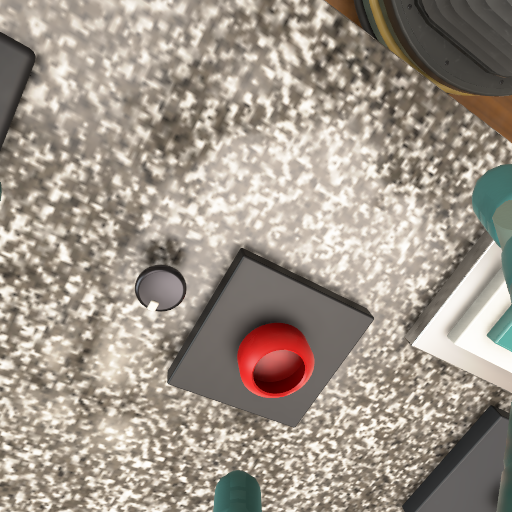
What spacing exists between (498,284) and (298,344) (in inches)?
7.02

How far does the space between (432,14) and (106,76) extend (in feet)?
2.269

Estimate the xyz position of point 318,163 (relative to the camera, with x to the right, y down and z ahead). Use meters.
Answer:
(0.047, -0.069, 0.322)

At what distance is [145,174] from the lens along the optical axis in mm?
305

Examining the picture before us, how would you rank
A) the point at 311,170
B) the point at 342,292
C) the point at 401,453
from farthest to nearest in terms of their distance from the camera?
the point at 401,453, the point at 342,292, the point at 311,170

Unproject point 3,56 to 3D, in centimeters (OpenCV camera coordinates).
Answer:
(-14.9, -11.8, 25.4)

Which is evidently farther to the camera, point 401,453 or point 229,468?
point 401,453

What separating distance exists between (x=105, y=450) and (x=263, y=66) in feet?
1.161

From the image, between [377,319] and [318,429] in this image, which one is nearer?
[377,319]

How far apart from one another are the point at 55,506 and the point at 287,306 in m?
0.302

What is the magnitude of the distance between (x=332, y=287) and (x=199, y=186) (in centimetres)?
14.1

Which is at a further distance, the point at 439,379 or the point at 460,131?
the point at 439,379

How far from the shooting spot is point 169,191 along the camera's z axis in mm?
312

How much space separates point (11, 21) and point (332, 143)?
0.219 metres

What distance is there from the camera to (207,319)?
338 millimetres

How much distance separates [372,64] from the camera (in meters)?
0.301

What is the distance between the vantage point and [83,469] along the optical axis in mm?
399

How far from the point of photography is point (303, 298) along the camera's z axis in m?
0.344

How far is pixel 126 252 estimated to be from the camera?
1.065ft

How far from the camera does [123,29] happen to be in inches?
10.57

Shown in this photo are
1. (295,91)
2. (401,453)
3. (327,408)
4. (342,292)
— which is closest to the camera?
(295,91)

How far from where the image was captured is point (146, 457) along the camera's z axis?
1.331ft

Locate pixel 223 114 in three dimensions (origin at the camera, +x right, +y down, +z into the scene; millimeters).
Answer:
(-22, -98, 297)
